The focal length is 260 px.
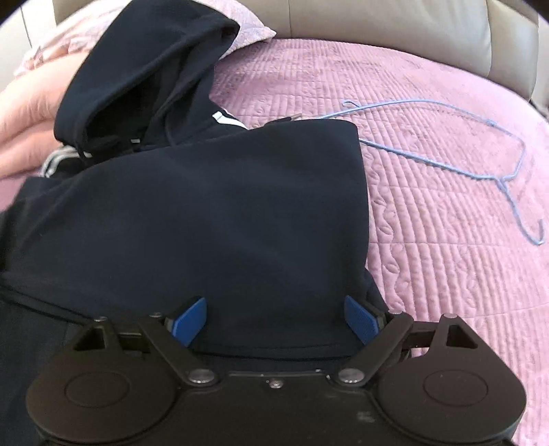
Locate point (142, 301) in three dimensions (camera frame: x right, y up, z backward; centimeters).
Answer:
(-7.7, -3.4, -12.3)

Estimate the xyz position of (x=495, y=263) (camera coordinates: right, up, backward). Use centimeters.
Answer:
(17.7, -2.0, -15.3)

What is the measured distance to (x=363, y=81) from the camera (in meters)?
0.343

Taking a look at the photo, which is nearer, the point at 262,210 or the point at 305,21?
the point at 262,210

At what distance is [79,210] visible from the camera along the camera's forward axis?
0.139 meters

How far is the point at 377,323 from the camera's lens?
90 mm

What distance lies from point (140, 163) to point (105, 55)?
223 millimetres

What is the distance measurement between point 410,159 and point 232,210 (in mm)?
190

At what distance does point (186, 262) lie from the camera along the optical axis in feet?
0.433

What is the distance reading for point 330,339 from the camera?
0.401ft

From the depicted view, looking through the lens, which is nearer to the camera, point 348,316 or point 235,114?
point 348,316

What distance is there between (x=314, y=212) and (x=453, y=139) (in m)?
0.249

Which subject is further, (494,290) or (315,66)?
(315,66)

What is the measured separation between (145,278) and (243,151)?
105mm

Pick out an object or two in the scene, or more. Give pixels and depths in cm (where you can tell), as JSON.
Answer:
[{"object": "blue wire hanger", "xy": [500, 182]}, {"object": "navy hoodie", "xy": [213, 219], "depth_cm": 13.8}]

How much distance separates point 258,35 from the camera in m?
0.464

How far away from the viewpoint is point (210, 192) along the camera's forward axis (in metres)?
0.147

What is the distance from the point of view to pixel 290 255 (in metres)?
0.137
